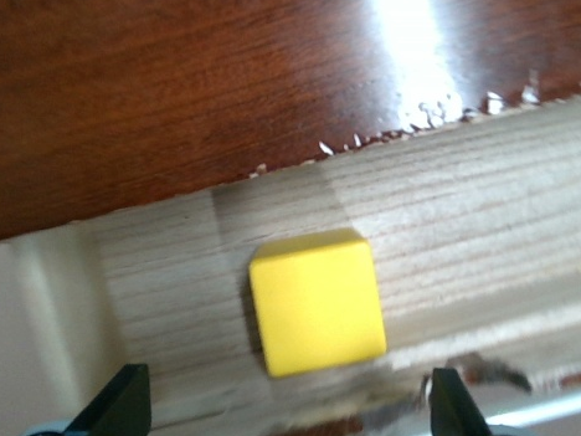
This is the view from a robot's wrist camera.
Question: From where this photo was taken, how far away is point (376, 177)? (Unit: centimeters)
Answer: It's roughly 24.2 centimeters from the lens.

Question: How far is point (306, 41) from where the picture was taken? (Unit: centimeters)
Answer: I'd say 15.2 centimeters.

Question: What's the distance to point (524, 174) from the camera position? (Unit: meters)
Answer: Point (524, 174) sits about 0.240 meters away.

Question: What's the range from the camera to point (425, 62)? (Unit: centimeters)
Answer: 15.2 centimeters, roughly.

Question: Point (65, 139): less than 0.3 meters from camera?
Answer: yep

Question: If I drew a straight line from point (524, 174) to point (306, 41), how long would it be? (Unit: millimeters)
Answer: Straight line: 150 millimeters.

